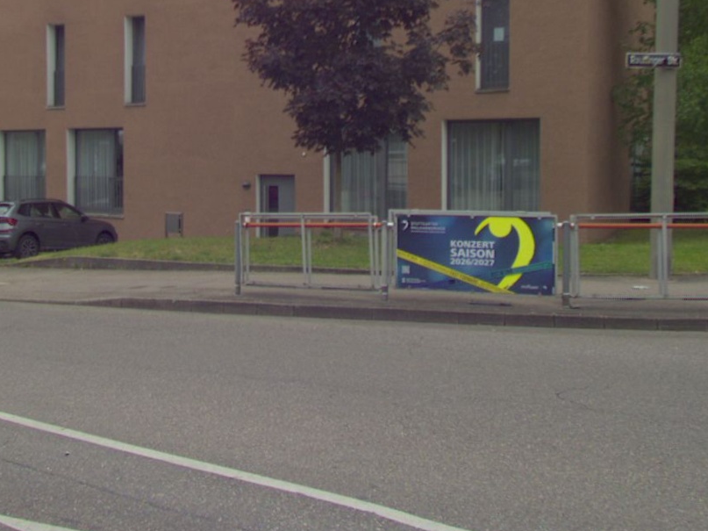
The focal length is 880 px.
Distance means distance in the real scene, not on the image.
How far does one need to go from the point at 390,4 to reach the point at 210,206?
10.0m

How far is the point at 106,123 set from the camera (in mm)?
25203

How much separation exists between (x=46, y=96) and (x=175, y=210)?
233 inches

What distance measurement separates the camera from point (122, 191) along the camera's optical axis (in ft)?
83.3

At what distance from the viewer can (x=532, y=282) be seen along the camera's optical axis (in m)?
10.6

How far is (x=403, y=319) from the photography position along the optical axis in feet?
34.3

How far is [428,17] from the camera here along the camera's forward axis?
16933mm

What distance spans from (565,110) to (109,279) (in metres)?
10.8

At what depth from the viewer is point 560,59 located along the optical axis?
20.1 meters

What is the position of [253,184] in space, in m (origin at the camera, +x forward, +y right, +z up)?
(23.53, -2.74, 2.10)

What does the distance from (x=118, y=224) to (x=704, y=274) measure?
16.7m

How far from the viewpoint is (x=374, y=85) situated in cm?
1532

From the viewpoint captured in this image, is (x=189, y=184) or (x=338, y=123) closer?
(x=338, y=123)

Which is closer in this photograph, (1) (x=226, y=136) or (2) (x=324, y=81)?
(2) (x=324, y=81)

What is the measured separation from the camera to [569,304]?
10527mm

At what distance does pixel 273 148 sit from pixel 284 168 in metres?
0.59

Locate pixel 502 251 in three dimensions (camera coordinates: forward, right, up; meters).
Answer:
(10.62, 1.67, 0.17)

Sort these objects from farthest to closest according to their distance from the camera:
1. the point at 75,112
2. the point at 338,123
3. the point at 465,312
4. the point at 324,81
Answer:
1. the point at 75,112
2. the point at 338,123
3. the point at 324,81
4. the point at 465,312

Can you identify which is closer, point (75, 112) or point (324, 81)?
point (324, 81)

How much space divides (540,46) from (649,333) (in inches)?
470

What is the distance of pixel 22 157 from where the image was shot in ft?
90.1

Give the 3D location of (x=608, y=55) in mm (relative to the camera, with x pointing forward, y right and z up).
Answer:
(22590, 6207, 5075)

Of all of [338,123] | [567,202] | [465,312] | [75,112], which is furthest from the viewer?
[75,112]
